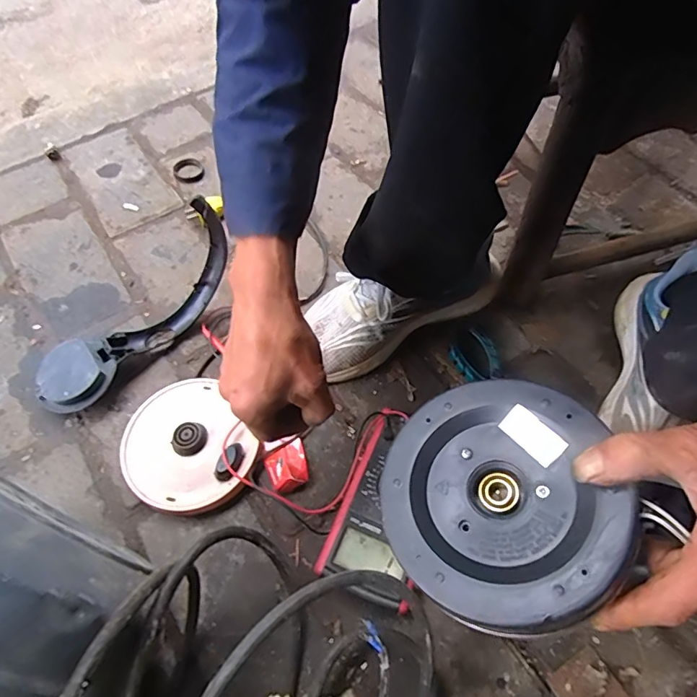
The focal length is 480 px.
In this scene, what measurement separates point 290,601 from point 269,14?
0.38m

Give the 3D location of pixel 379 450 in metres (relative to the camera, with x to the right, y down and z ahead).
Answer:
(0.031, 0.104, 0.490)

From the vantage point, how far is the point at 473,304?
58.5 centimetres

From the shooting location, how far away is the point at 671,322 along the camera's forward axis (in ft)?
1.50

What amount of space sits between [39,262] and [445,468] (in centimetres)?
64.2

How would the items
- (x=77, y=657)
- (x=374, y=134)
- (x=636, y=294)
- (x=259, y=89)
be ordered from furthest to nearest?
(x=374, y=134)
(x=636, y=294)
(x=259, y=89)
(x=77, y=657)

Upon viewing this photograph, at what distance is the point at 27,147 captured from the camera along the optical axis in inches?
32.12

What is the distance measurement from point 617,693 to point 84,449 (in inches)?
22.29

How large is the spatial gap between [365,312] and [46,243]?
0.49 meters

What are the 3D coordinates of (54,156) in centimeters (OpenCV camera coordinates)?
(-47.8, -31.3, 78.3)

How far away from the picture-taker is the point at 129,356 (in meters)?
0.56

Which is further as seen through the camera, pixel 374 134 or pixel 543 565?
pixel 374 134

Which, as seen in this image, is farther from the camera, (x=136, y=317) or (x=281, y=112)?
(x=136, y=317)

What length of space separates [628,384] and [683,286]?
0.369 feet

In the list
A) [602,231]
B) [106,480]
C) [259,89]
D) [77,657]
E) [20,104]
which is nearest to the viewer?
[77,657]

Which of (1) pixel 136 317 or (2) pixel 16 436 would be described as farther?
(1) pixel 136 317

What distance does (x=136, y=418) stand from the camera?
52.7 cm

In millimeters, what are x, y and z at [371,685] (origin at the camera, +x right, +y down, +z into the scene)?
(19, 289, 413)

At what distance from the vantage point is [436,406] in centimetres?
34.4

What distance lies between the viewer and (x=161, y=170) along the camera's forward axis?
765 mm

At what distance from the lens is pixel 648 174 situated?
2.530ft

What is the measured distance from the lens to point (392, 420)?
504mm

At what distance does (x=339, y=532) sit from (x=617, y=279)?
1.682ft
